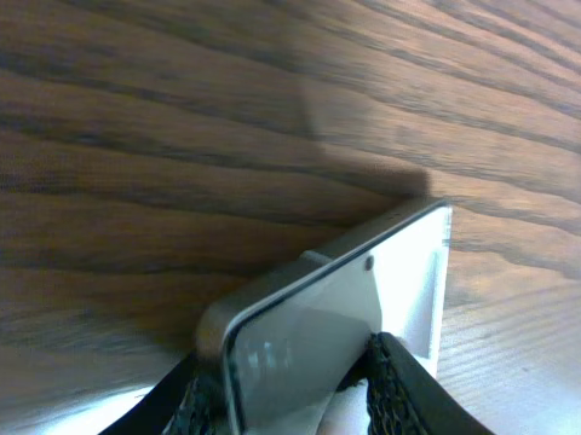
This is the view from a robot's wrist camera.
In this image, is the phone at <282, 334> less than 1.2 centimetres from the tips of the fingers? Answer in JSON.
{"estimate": false}
